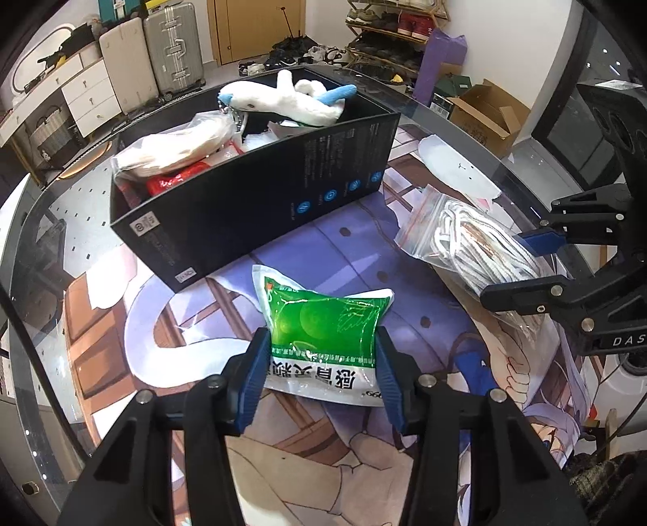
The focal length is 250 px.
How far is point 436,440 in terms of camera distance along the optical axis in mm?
49

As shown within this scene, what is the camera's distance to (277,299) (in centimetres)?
11.4

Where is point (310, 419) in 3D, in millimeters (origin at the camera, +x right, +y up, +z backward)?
(-6, -78, -112)

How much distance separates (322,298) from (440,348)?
8.2cm

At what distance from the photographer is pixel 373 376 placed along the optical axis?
0.107 metres

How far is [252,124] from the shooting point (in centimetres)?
17.2

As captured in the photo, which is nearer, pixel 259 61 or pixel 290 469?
pixel 290 469

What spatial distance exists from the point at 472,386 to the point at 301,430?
0.106 metres

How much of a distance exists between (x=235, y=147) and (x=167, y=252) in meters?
0.075

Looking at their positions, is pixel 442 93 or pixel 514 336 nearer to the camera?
pixel 514 336

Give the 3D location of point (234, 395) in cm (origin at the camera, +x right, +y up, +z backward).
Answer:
(-2.9, -4.2, -7.1)

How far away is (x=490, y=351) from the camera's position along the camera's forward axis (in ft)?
0.434

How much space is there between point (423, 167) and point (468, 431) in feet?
0.737

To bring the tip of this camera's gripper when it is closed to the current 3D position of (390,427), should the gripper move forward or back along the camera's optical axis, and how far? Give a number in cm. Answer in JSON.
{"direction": "back", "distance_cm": 1.9}

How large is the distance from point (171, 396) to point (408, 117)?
362 mm

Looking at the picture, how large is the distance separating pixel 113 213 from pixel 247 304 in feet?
0.298

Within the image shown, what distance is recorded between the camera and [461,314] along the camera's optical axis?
5.68 inches

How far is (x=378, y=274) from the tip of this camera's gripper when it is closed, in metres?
0.054

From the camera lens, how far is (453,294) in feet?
0.495

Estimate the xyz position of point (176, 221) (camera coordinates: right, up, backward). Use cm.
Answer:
(-6.8, 2.2, -10.0)

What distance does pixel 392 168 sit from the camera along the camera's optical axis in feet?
0.678

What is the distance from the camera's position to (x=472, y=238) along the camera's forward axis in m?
0.121

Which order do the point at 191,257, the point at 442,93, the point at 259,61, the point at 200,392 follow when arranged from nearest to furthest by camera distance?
1. the point at 200,392
2. the point at 191,257
3. the point at 442,93
4. the point at 259,61

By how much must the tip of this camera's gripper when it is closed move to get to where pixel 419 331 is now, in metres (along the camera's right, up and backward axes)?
(0.058, -0.003, -0.007)

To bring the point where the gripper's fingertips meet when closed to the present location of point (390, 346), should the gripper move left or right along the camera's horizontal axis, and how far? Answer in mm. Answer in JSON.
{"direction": "right", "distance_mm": 29}

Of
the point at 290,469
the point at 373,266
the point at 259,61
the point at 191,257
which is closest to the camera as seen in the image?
the point at 290,469
